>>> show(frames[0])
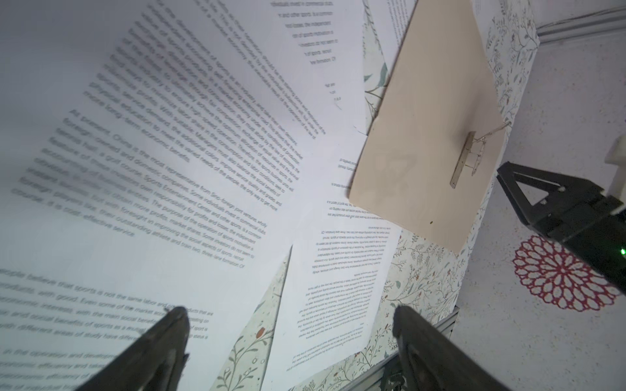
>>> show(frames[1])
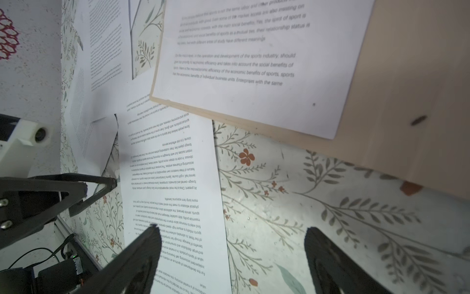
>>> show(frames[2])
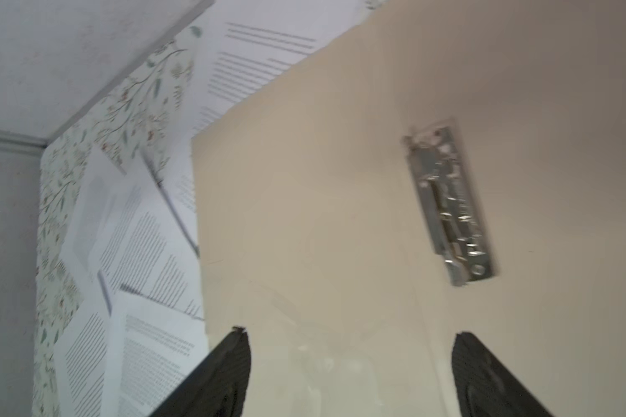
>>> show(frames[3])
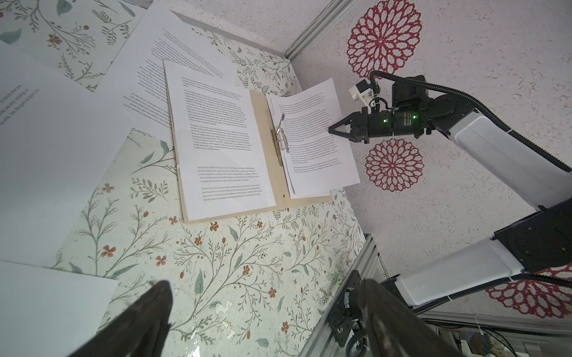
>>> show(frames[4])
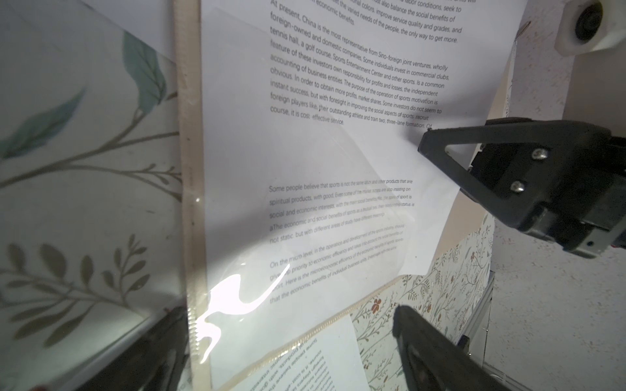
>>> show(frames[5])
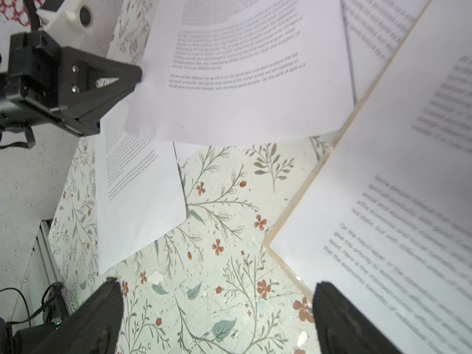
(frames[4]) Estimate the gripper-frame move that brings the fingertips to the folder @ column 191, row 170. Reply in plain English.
Relative to the gripper's fingertips, the folder @ column 191, row 170 is positioned 41 millimeters to the left, 55 millimeters up and 24 millimeters forward.
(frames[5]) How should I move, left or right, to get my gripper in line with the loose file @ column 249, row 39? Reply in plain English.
Compared with the jaws, the loose file @ column 249, row 39 is off to the right.
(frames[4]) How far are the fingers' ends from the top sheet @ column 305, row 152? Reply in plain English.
The straight-line distance between the gripper tips and the top sheet @ column 305, row 152 is 79 millimeters.
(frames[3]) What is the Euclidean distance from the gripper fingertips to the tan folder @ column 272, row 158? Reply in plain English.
Measured at the fingertips, my distance to the tan folder @ column 272, row 158 is 430 millimeters.
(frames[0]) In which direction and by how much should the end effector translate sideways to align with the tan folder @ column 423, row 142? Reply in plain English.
The left/right gap between the gripper fingers and the tan folder @ column 423, row 142 measures 190 millimeters to the right.
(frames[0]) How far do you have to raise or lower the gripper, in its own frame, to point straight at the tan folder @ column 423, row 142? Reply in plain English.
To line the gripper up with the tan folder @ column 423, row 142 in its own frame, it must move 8 millimeters up.
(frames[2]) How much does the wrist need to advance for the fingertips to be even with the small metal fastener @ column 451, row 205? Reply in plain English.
The fingertips would come level with the small metal fastener @ column 451, row 205 after a forward move of 101 millimeters.
